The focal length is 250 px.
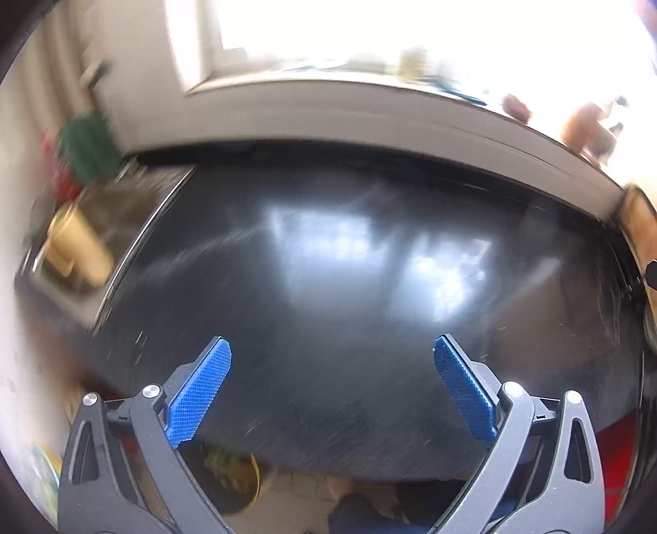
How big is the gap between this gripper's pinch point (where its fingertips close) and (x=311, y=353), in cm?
14.4

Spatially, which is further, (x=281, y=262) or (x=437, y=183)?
(x=437, y=183)

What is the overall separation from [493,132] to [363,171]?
276 mm

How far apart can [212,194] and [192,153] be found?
0.629 feet

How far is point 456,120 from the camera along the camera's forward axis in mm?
360

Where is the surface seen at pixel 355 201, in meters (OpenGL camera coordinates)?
(0.042, 0.107, -0.399)

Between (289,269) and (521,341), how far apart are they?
0.335 metres

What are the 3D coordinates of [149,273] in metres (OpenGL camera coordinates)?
(-0.273, -0.010, -0.313)

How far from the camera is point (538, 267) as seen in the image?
0.331 metres

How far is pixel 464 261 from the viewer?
335 millimetres

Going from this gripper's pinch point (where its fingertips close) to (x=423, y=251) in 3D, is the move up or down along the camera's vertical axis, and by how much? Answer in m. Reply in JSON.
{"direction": "up", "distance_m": 0.057}

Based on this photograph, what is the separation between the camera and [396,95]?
1.155 ft

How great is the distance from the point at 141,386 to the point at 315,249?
0.297 metres

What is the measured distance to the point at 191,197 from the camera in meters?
0.411

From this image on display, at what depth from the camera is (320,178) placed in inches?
17.08

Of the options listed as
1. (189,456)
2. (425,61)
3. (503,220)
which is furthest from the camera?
(503,220)

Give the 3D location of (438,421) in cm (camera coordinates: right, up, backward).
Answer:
(11.7, -16.5, -21.5)

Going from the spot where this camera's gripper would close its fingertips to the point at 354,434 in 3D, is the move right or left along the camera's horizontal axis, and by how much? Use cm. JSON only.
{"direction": "right", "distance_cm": 2.6}

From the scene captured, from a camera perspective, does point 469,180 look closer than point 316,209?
No

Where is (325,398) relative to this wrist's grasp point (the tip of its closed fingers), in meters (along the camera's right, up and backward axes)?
(-0.004, -0.099, -0.103)

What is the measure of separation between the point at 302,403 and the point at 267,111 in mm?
484

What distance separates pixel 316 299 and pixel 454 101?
1.325ft

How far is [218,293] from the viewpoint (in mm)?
299

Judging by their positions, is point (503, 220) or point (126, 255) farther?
point (503, 220)

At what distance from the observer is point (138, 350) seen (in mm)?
245

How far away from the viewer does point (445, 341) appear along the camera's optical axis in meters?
0.100

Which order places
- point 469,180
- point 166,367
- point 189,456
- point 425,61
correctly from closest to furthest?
1. point 189,456
2. point 166,367
3. point 425,61
4. point 469,180
